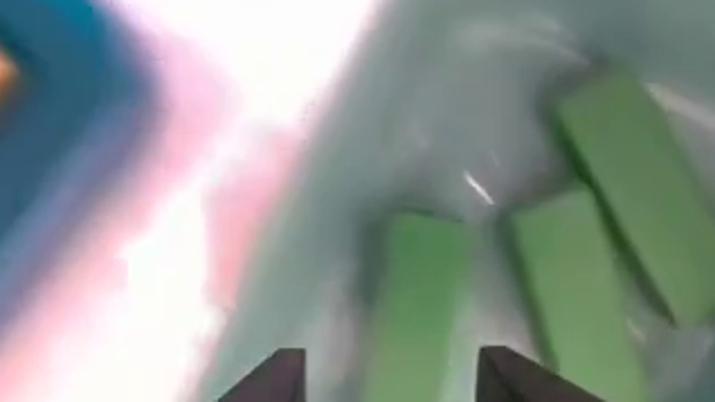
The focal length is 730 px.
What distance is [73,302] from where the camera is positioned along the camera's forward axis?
22.5cm

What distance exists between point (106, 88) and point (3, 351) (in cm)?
9.0

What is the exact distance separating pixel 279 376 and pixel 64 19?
0.555 feet

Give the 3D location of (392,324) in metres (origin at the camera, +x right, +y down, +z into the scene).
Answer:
(0.010, 0.036, 0.211)

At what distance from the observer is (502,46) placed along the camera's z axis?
0.729 feet

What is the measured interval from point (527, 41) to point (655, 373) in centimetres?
10.9

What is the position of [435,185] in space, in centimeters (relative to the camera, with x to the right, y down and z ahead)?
(2.3, -0.4, 22.4)

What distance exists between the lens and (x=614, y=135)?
215mm

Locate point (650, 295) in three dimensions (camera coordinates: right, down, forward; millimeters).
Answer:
(90, 29, 223)

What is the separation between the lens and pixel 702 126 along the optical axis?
223 mm

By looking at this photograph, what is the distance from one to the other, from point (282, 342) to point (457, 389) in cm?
5.7

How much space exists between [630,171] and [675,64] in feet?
0.120

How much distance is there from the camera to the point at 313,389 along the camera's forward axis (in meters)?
0.224

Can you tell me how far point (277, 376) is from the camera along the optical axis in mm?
91

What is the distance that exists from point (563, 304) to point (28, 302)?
0.164 m

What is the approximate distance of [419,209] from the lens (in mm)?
223

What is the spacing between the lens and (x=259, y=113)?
22.3 cm

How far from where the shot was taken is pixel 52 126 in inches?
8.75
